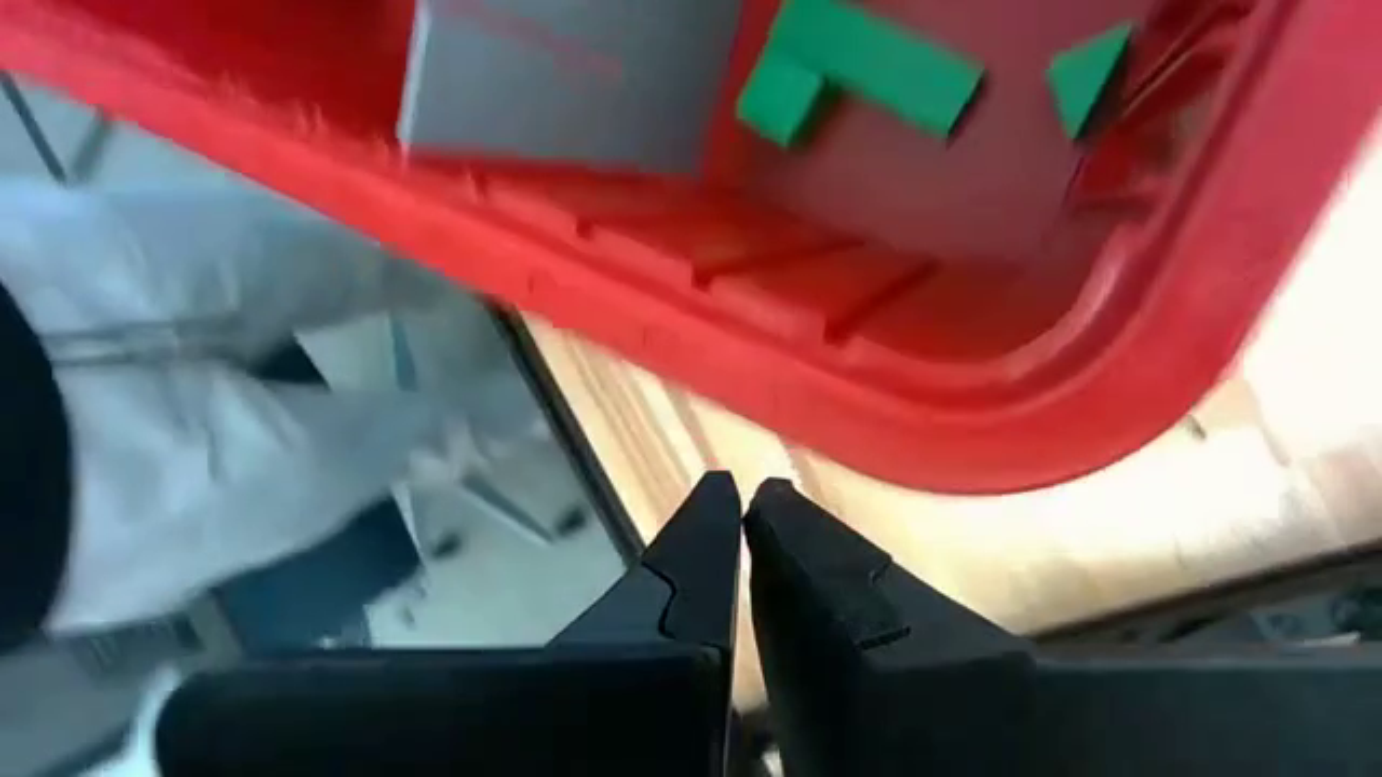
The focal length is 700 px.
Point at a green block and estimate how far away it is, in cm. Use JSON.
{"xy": [780, 98], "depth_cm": 28.6}
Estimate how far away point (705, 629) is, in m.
0.06
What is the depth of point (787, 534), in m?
0.08
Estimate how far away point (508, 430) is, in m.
1.12
